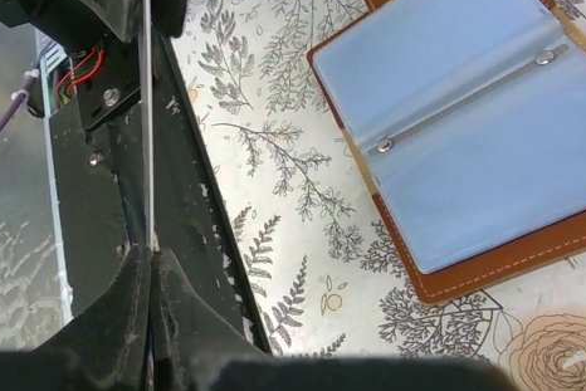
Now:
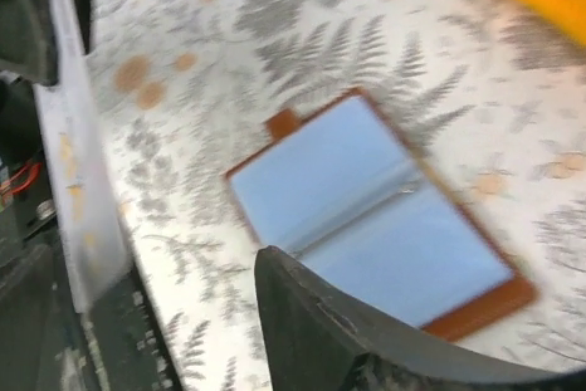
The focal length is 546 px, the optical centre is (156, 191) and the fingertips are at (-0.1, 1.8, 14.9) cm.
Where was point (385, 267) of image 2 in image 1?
[505, 154]
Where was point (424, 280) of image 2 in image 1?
[561, 169]
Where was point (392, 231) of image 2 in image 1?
[519, 111]
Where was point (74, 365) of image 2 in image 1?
[134, 258]
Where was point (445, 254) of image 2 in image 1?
out of view
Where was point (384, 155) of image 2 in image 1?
[515, 18]
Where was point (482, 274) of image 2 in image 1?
out of view
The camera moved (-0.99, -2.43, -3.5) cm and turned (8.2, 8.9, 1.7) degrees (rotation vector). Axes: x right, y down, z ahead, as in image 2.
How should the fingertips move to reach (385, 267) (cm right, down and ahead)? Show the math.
In image 1: (505, 154)
Lens distortion: small
Corrected for the turn = (505, 154) rotated by (-8.2, -8.9, -1.7) degrees = (395, 224)
Parallax in y = 224 - 267 = -43 px
Pixels from centre = 224 - 191 = 33 px
Depth = (focal length · move down - pixels from centre · move ahead) / parallax = (546 · (-2.43) - 33 · (-3.5)) / (-43) = (-1326.78 - (-115.5)) / (-43) = -1211.28 / (-43) = 28.2 cm
Right of the camera = (x - centre x) · depth / focal length = (385 - 156) · 28.2 / 546 = 11.8 cm
Down from the camera = (y - centre y) · depth / focal length = (267 - 191) · 28.2 / 546 = 3.9 cm
Offset = (right, down, depth) - fingertips = (11.8, 3.9, 28.2) - (-0.1, 1.8, 14.9) = (11.9, 2.1, 13.3) cm
Is that point where the fingertips would close? no
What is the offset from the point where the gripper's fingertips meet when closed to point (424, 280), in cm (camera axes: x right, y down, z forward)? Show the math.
In image 1: (561, 169)
Lens distortion: small
Corrected for the turn = (561, 169) rotated by (-8.2, -8.9, -1.7) degrees = (443, 236)
Parallax in y = 236 - 280 = -44 px
Pixels from centre = 236 - 191 = 45 px
Depth = (focal length · move down - pixels from centre · move ahead) / parallax = (546 · (-2.43) - 45 · (-3.5)) / (-44) = (-1326.78 - (-157.5)) / (-44) = -1169.28 / (-44) = 26.6 cm
Right of the camera ≈ 13.2 cm
Down from the camera ≈ 4.4 cm
Offset = (right, down, depth) - fingertips = (13.2, 4.4, 26.6) - (-0.1, 1.8, 14.9) = (13.3, 2.6, 11.7) cm
Is that point where the fingertips would close? no
